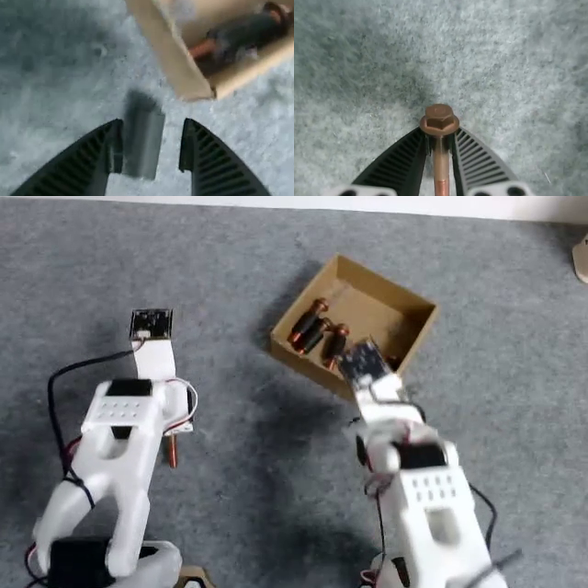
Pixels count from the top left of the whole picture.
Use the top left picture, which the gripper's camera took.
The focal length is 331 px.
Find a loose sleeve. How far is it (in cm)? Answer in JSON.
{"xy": [143, 148], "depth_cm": 16.9}
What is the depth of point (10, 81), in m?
0.17
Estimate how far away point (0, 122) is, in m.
0.17
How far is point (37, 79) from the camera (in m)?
0.17
